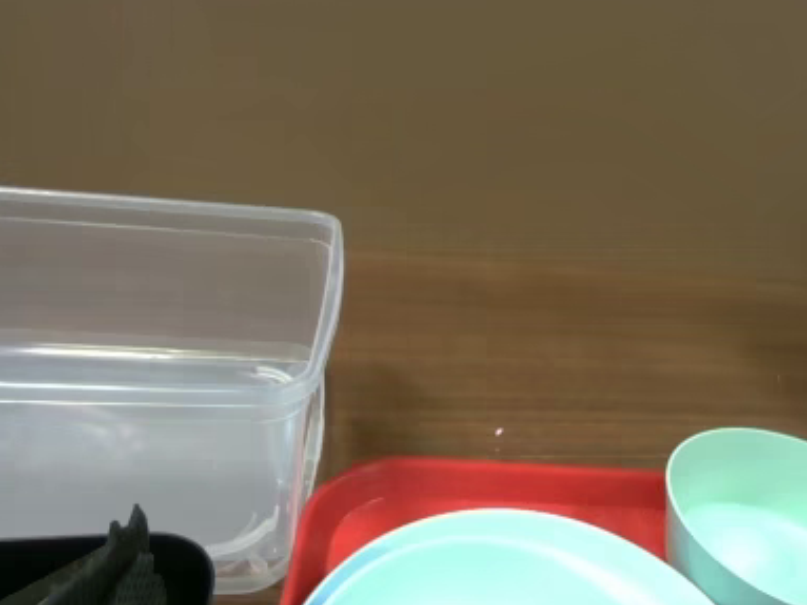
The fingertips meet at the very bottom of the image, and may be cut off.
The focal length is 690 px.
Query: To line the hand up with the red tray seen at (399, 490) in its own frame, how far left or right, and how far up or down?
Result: Left by 1.8 in, down by 6.0 in.
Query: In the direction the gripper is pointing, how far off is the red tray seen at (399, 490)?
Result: 8.2 in.
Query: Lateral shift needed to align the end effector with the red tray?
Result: Left by 1.8 in.
